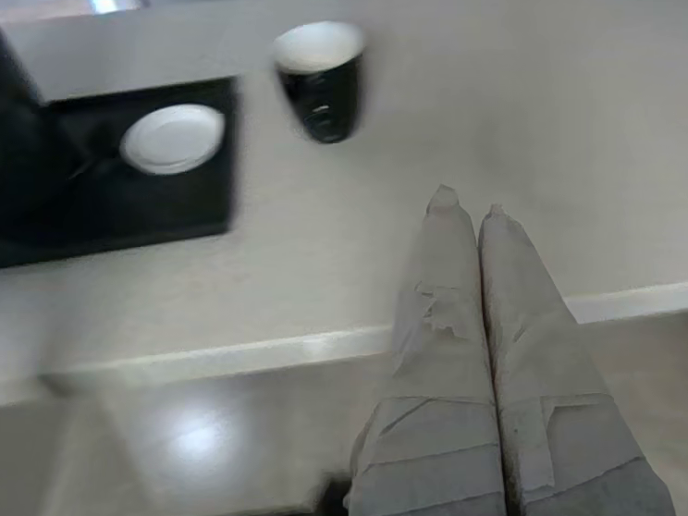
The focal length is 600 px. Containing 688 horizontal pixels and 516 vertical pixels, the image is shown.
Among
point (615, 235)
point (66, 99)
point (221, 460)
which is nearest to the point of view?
point (615, 235)

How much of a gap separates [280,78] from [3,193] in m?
0.273

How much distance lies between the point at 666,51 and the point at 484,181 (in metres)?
0.322

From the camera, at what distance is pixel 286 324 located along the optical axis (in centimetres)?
48.4

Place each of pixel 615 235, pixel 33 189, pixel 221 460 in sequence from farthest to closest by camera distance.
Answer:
pixel 221 460
pixel 33 189
pixel 615 235

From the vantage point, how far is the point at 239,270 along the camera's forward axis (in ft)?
1.737

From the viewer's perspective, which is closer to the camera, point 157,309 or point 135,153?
point 157,309

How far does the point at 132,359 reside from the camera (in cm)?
48.5

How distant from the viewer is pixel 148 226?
22.77 inches

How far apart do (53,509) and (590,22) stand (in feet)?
4.243

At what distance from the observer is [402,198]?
561mm

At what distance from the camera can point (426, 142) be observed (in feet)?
2.002

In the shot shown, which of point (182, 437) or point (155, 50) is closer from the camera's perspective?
point (155, 50)

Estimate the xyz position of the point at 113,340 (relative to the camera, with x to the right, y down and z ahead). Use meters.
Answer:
(-0.181, 0.066, 0.501)

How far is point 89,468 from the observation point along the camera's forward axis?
49.84 inches

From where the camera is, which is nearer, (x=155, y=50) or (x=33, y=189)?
(x=33, y=189)

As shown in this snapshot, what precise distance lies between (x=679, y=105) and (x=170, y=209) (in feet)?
1.751

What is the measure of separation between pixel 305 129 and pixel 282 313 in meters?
0.214

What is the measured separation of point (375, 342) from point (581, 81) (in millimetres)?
398

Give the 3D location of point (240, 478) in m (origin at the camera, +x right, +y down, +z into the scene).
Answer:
(-0.202, 0.443, 1.220)

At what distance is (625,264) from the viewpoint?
473 millimetres

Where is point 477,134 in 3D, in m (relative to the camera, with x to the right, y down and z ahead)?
(0.140, -0.128, 0.609)

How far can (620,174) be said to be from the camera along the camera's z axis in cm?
54.4
